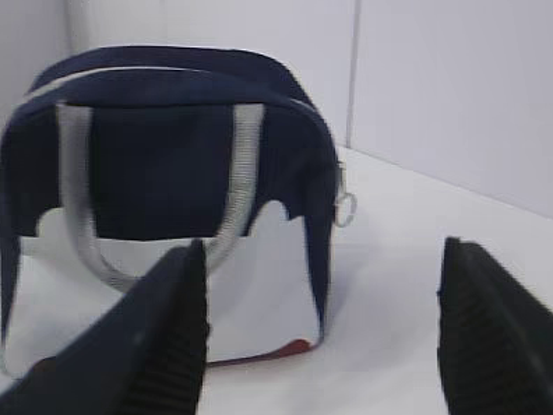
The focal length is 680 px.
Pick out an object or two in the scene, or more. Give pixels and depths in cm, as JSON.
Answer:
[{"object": "lunch bag", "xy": [164, 192], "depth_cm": 45.7}]

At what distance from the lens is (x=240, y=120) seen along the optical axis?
1.479ft

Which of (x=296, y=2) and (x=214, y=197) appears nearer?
(x=214, y=197)

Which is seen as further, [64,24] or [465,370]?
[64,24]

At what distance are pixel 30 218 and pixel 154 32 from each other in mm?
785

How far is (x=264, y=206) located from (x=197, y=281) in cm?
36.2

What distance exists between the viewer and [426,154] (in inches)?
33.50

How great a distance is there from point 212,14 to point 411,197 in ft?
1.560

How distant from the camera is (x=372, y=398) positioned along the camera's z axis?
50.5cm

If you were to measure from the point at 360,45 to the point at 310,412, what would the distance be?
527 millimetres

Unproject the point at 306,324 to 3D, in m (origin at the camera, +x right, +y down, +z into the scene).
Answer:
(0.024, 0.090, 0.538)

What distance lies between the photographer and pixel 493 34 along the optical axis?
0.733 metres

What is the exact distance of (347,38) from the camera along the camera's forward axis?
35.03 inches

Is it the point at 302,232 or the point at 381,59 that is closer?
the point at 302,232

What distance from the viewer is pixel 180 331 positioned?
0.103 metres

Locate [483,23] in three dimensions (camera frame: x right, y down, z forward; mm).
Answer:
(231, -205, 737)

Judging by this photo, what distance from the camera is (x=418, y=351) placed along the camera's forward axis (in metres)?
0.549

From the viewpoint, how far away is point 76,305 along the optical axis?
0.490 metres
